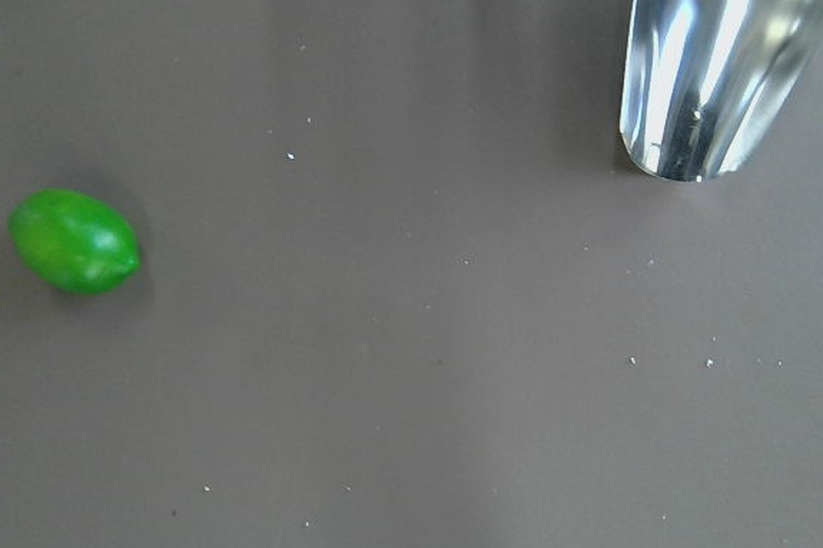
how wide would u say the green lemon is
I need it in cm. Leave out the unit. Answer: 6.7
